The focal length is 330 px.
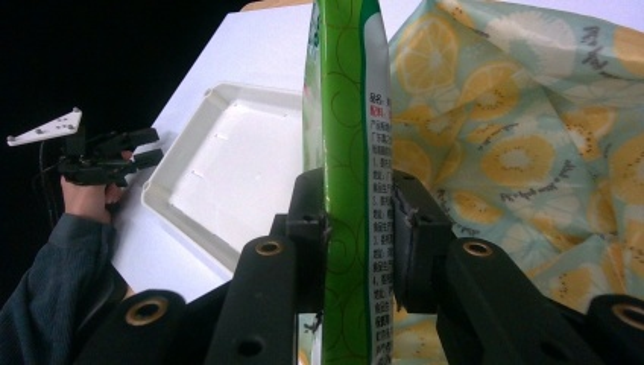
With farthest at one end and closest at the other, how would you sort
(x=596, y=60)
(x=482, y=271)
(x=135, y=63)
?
(x=135, y=63), (x=596, y=60), (x=482, y=271)

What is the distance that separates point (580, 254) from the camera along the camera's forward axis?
0.609 feet

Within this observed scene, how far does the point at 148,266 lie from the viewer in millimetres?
440

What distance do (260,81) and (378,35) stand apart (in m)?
0.445

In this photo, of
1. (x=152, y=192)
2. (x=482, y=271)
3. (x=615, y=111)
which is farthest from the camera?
(x=152, y=192)

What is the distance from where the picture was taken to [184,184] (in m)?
0.479

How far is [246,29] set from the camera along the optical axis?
0.606 m

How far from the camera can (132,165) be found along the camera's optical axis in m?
0.477

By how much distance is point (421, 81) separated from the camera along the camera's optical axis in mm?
206

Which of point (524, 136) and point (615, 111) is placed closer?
point (615, 111)

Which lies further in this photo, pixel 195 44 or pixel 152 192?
pixel 195 44

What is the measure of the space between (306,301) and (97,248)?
508 mm

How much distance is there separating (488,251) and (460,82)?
177 millimetres

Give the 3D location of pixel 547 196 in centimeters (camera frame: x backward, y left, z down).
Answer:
(-21.7, -15.0, 1.0)

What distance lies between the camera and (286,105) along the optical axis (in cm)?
41.9

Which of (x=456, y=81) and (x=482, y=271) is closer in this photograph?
(x=482, y=271)

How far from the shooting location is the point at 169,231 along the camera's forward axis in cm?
45.0

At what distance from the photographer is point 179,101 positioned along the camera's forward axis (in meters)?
0.615

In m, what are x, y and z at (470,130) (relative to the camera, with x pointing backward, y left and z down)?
(-0.280, -0.126, -0.044)

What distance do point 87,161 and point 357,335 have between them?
0.516 metres

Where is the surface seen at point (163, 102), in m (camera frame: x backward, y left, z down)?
(-0.725, 0.349, -0.175)

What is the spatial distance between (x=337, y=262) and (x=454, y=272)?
2.7 cm
